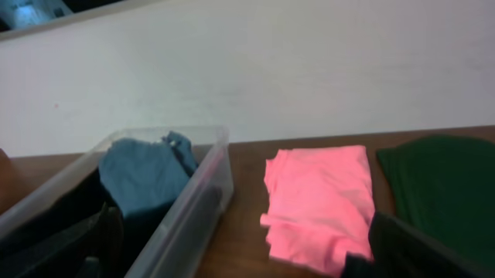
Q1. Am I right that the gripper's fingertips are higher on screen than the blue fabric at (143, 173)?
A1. no

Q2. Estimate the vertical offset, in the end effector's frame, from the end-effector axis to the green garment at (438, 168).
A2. 5.1 in down

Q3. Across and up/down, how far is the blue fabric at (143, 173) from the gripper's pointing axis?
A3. 6.2 in to the left, 5.4 in down

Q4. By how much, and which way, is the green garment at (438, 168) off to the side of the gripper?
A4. 11.5 in to the right

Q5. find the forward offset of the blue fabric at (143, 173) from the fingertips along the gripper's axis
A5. 10.0 in

